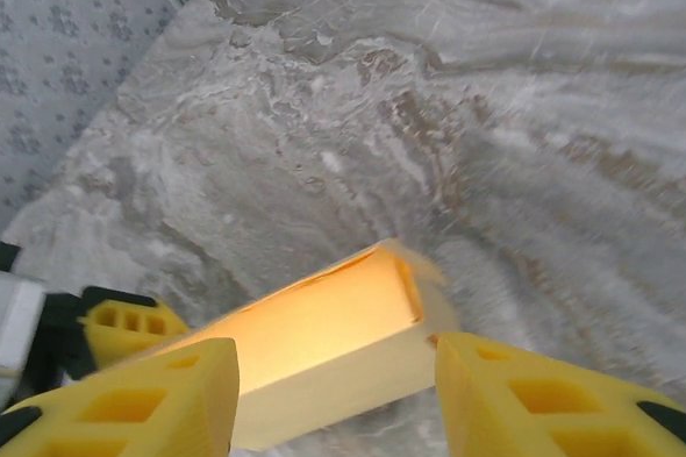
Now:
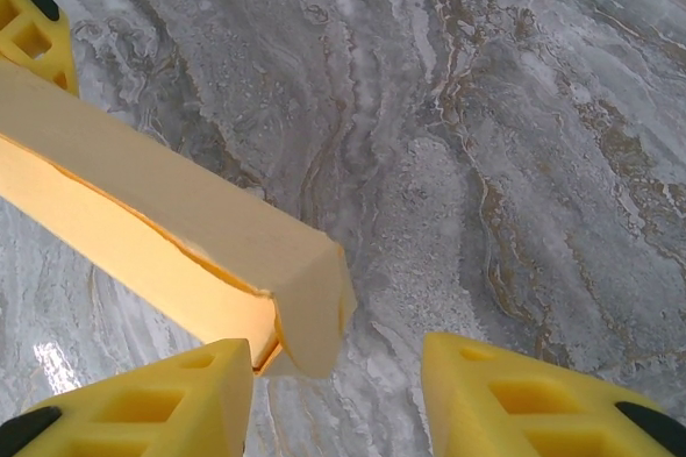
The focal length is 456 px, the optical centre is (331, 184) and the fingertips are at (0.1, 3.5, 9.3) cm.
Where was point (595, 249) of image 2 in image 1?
[651, 269]
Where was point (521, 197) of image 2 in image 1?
[556, 253]
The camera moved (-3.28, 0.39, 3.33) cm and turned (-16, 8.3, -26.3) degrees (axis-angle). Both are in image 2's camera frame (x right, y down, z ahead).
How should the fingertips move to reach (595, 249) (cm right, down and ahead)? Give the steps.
Match in image 1: (651, 269)
Lens distortion: small
With the camera's turn undone = (651, 269) rotated by (16, -8.3, 26.3) degrees = (517, 246)
Parallax in x = 517 - 595 = -78 px
Pixels from centre = 517 - 331 = 186 px
Depth = (focal length * move right - pixels from centre * move ahead) / parallax = (456 * (-3.28) - 186 * 3.33) / (-78) = (-1495.68 - 619.38) / (-78) = -2115.06 / (-78) = 27.1 cm
Right of the camera ≈ 15.8 cm
Down from the camera ≈ 3.9 cm
From the fingertips = (right, down, depth) - fingertips = (15.8, 3.9, 27.1) - (0.1, 3.5, 9.3) = (15.7, 0.4, 17.8) cm
Is that point where the fingertips would close? no
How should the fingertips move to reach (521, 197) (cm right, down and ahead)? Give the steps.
Match in image 1: (556, 253)
Lens distortion: small
With the camera's turn undone = (556, 253) rotated by (16, -8.3, 26.3) degrees = (454, 200)
Parallax in x = 454 - 521 = -67 px
Pixels from centre = 454 - 331 = 123 px
Depth = (focal length * move right - pixels from centre * move ahead) / parallax = (456 * (-3.28) - 123 * 3.33) / (-67) = (-1495.68 - 409.59) / (-67) = -1905.27 / (-67) = 28.4 cm
Right of the camera = (x - centre x) * depth / focal length = (521 - 331) * 28.4 / 456 = 11.8 cm
Down from the camera = (y - centre y) * depth / focal length = (197 - 184) * 28.4 / 456 = 0.8 cm
From the fingertips = (right, down, depth) - fingertips = (11.8, 0.8, 28.4) - (0.1, 3.5, 9.3) = (11.7, -2.7, 19.1) cm
Is that point where the fingertips would close? no
